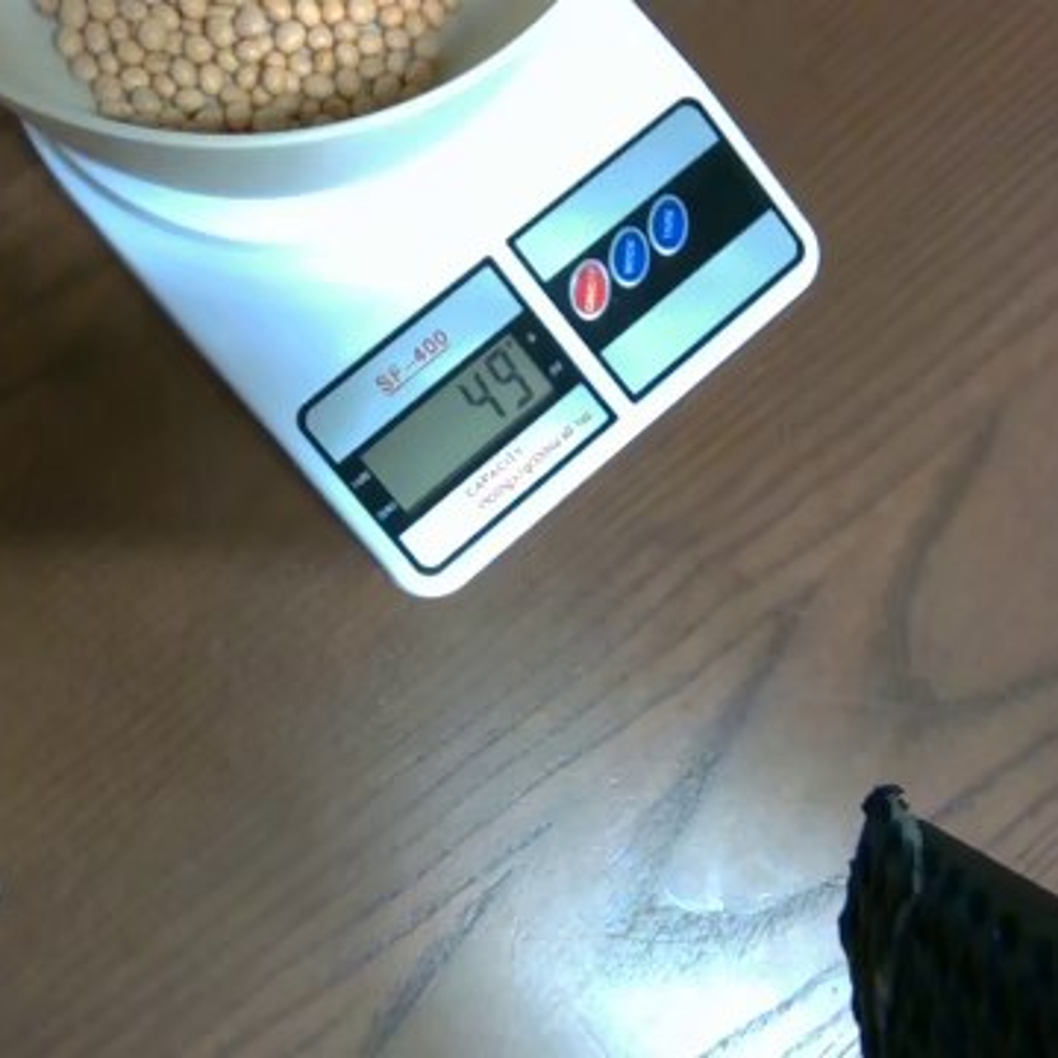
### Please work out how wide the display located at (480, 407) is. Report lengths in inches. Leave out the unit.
0.8

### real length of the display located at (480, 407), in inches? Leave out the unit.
2.0

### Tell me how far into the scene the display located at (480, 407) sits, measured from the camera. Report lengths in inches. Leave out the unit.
9.9

